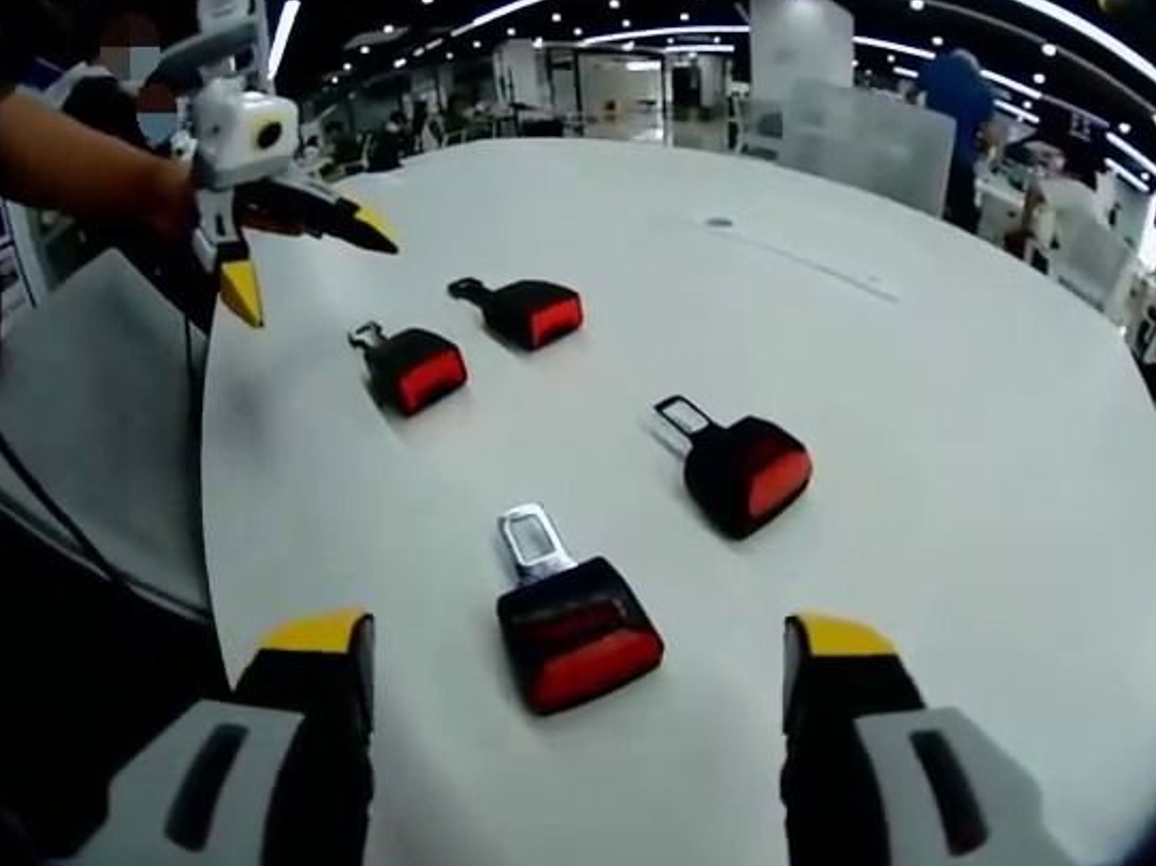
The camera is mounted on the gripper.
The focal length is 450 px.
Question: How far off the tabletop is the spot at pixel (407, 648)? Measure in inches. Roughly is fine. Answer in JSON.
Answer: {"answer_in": 0}

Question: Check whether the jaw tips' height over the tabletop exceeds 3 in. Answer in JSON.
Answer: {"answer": false}

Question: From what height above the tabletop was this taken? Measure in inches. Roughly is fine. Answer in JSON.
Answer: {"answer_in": 7}

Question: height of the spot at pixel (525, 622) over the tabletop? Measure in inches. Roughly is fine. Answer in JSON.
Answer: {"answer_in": 1}

